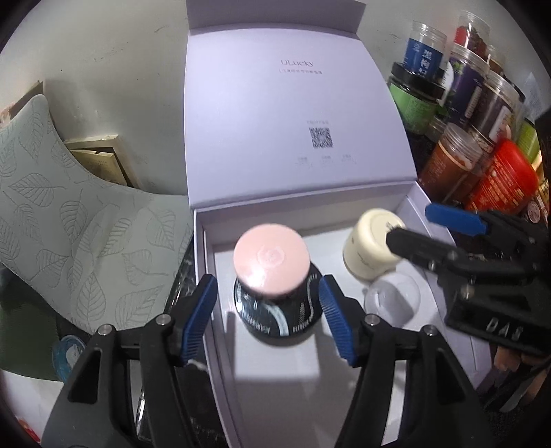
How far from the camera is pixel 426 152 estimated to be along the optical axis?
0.22m

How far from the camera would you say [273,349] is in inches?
5.78

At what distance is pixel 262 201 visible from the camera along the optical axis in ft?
0.53

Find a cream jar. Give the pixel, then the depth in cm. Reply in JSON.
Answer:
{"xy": [370, 248], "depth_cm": 15.1}

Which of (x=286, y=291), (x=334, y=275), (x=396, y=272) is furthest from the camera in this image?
(x=334, y=275)

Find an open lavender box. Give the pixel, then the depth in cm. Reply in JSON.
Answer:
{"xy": [199, 247], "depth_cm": 14.4}

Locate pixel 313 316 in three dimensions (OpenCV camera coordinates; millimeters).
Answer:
(31, 67, 134)

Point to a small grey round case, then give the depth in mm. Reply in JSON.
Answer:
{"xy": [393, 298], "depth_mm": 138}

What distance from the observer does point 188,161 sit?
15.2 centimetres

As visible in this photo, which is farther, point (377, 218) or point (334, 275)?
point (334, 275)

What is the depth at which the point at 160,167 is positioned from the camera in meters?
0.57

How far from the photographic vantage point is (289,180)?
162 millimetres

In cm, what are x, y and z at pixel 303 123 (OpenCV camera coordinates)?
(2.9, -8.3, 16.6)

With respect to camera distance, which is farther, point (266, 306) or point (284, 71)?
point (284, 71)

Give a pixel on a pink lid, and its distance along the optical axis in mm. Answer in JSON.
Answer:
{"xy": [270, 263], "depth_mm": 132}

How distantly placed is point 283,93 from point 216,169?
9.3cm

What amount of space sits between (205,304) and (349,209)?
160 millimetres

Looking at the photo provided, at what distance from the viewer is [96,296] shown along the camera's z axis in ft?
1.29

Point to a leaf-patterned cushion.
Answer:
(69, 224)

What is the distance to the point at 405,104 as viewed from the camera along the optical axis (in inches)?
7.04

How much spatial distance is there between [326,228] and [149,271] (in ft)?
1.49

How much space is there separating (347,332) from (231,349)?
4.43 inches
